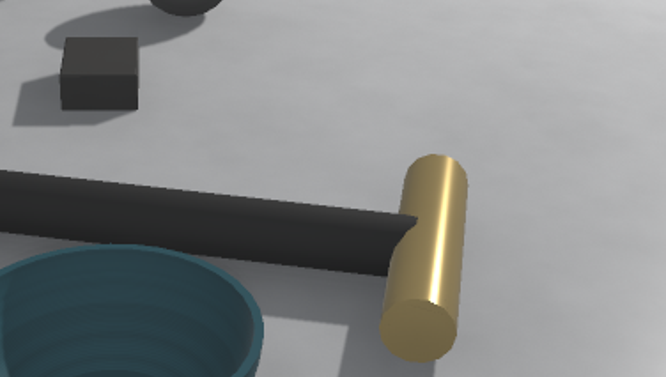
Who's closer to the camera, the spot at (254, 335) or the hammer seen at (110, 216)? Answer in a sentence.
The nearer one is the spot at (254, 335).
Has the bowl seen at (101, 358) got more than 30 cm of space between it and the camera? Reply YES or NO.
YES
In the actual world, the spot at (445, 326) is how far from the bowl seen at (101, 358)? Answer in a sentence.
I'd say 11.8 cm.
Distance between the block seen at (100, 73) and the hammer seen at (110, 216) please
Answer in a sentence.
It's about 13.6 cm.
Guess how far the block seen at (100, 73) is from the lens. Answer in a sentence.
It's roughly 59.7 cm from the lens.
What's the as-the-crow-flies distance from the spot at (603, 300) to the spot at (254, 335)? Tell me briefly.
About 16.2 cm.
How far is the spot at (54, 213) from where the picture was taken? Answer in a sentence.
It's 48.4 cm away.
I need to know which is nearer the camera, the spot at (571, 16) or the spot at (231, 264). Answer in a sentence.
The nearer one is the spot at (231, 264).
